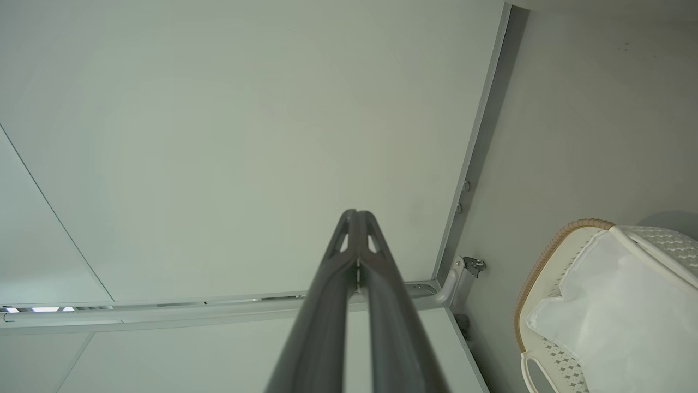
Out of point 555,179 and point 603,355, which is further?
point 555,179

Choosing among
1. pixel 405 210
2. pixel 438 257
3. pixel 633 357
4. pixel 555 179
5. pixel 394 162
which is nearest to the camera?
pixel 633 357

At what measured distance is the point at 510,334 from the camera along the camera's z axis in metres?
0.74

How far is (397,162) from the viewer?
2.583 feet

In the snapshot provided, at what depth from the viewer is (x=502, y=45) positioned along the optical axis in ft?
2.22

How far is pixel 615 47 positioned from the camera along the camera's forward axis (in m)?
0.43

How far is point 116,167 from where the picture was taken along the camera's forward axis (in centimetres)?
67.8

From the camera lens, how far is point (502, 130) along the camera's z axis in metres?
0.75

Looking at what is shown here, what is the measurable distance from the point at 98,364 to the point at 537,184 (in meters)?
1.33

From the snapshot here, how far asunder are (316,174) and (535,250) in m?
0.60

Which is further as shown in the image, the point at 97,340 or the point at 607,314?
the point at 97,340

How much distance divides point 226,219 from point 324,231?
0.31 meters

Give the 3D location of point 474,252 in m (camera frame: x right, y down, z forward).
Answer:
(0.430, 0.124, 0.923)

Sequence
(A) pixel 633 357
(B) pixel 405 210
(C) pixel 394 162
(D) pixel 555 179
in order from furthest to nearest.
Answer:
(B) pixel 405 210 > (C) pixel 394 162 > (D) pixel 555 179 > (A) pixel 633 357

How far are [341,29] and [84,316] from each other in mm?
1213

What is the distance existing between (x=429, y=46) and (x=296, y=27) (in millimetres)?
308

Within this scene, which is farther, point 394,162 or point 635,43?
point 394,162

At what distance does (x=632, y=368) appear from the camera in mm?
370

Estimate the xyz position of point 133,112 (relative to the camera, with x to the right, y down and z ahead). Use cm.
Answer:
(-51.3, -24.6, 61.2)

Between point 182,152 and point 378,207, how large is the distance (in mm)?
574

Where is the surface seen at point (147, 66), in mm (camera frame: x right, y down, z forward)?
(-446, -329, 568)

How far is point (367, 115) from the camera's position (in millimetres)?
702

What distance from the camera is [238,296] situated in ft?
3.38
